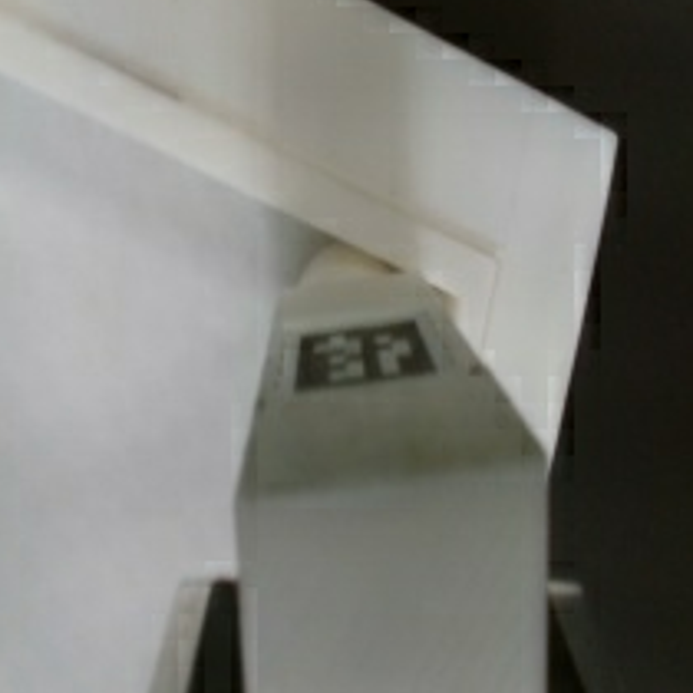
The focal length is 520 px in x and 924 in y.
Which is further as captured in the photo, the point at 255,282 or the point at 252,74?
the point at 255,282

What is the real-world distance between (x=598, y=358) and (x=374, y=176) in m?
0.079

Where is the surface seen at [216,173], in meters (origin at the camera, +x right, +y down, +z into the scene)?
(-0.027, -0.020, 0.107)

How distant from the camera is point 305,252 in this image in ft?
0.448

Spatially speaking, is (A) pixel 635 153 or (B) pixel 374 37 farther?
(A) pixel 635 153

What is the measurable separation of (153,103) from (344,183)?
0.039 meters

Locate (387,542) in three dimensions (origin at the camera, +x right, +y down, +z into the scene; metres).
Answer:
(0.005, 0.012, 0.057)

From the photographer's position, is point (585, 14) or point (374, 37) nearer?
point (374, 37)

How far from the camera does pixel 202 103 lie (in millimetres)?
105

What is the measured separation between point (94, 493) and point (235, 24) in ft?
0.275

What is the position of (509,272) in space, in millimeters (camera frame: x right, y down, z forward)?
(36, -9, 114)

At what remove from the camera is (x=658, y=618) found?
0.162 m

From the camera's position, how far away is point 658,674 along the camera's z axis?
0.165 m

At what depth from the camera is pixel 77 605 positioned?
14.6cm

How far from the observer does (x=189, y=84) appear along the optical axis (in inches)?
4.11

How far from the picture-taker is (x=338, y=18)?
0.105 metres

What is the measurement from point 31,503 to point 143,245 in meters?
0.051

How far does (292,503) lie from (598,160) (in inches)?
3.44

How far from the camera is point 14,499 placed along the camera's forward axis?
140 millimetres

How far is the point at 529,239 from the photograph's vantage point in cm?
11.3

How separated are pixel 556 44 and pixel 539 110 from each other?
0.033m
